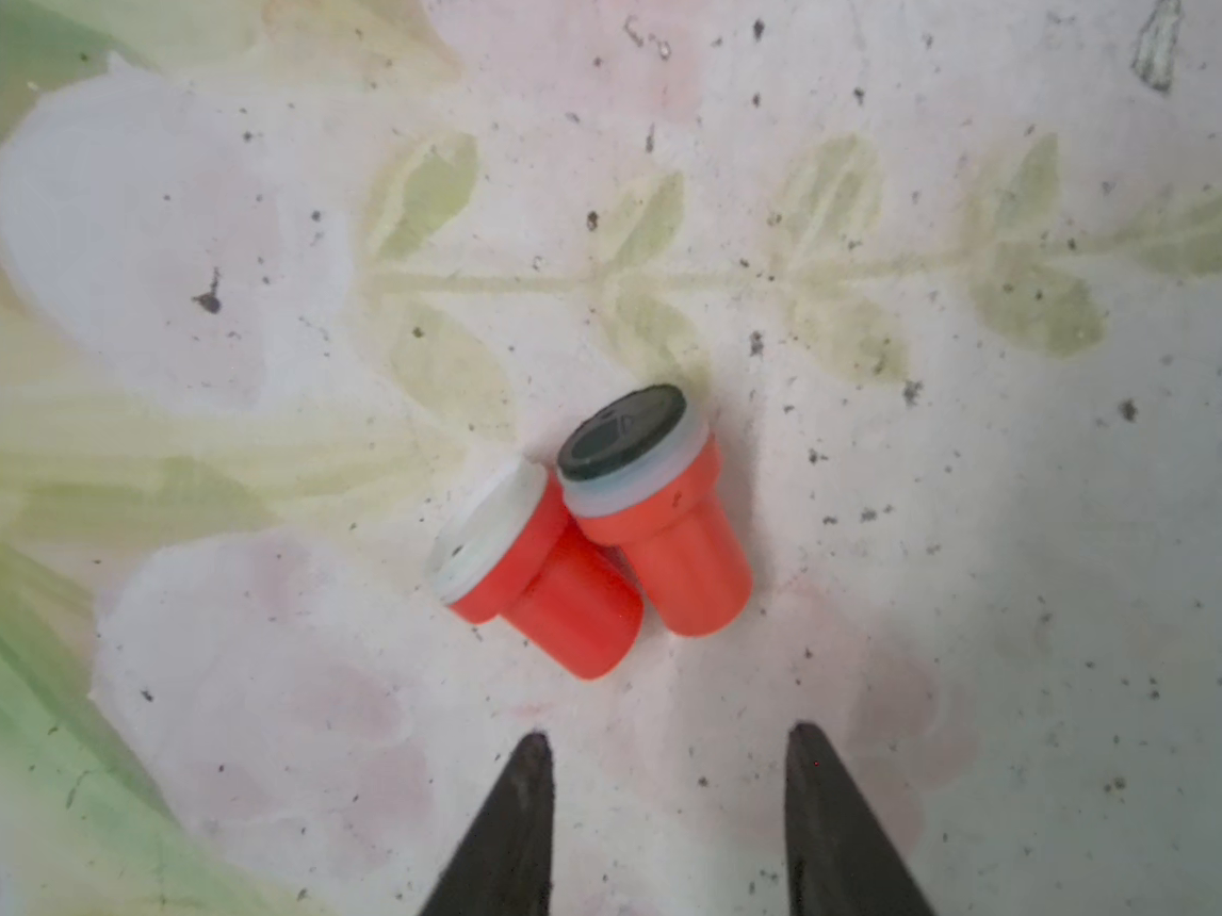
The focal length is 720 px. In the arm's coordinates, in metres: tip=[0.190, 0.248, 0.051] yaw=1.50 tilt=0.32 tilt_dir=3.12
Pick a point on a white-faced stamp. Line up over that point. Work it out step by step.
White-faced stamp: pixel (534, 582)
Where the gripper would land: (668, 614)
Gap right in the picture ~ -0.021 m
Gap up in the picture ~ 0.015 m
Picture right, in the arm's axes = (cos(yaw), sin(yaw)) = (cos(1.50), sin(1.50)) = (0.071, 0.997)
Picture up, in the arm's axes = (-sin(yaw), cos(yaw)) = (-0.997, 0.071)
Move = gap right * picture right + gap up * picture up = -0.021 * (0.071, 0.997) + 0.015 * (-0.997, 0.071) = (-0.016, -0.020) m
Goal = tip + move = (0.190, 0.248) + (-0.016, -0.020) = (0.174, 0.228) m
Length of the move = sqrt((-0.016)**2 + (-0.020)**2) = 0.026 m
Already lined up (within 0.02 m)? 0.026 >= 0.02, so no
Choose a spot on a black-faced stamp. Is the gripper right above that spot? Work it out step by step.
Black-faced stamp: pixel (667, 544)
Where the gripper would land: (668, 614)
Gap right in the picture ~ 0.001 m
Gap up in the picture ~ 0.021 m
Picture right, in the arm's axes = (cos(yaw), sin(yaw)) = (cos(1.50), sin(1.50)) = (0.071, 0.997)
Picture up, in the arm's axes = (-sin(yaw), cos(yaw)) = (-0.997, 0.071)
Move = gap right * picture right + gap up * picture up = 0.001 * (0.071, 0.997) + 0.021 * (-0.997, 0.071) = (-0.021, 0.002) m
Goal = tip + move = (0.190, 0.248) + (-0.021, 0.002) = (0.169, 0.250) m
Length of the move = sqrt((-0.021)**2 + 0.002**2) = 0.021 m
Lined up (within 0.02 m)? 0.021 >= 0.02, so no
